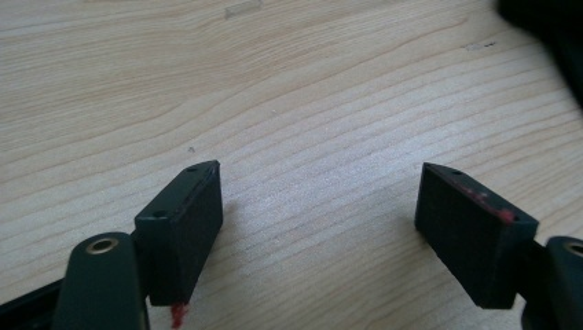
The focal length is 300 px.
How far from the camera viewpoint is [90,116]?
0.415 ft

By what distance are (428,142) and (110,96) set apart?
139mm

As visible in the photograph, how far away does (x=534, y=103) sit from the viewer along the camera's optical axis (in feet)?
0.43

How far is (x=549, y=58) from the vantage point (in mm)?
146

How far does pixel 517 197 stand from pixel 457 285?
0.04 m

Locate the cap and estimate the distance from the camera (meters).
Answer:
(550, 33), 0.154 meters

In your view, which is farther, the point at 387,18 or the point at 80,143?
the point at 387,18

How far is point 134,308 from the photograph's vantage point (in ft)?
0.15

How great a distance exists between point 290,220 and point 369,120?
5.6 cm

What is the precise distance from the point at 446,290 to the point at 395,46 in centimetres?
11.5

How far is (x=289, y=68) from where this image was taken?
0.14 meters

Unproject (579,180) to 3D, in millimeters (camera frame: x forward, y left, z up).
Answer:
(114, -111, -6)

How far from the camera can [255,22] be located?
15.8 centimetres

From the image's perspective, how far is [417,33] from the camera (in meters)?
0.15

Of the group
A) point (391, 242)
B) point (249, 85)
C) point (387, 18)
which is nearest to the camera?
point (391, 242)

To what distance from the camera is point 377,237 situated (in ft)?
0.34

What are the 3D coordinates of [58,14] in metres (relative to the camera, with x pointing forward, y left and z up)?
(0.159, 0.125, 0.081)

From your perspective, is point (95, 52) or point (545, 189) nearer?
point (545, 189)
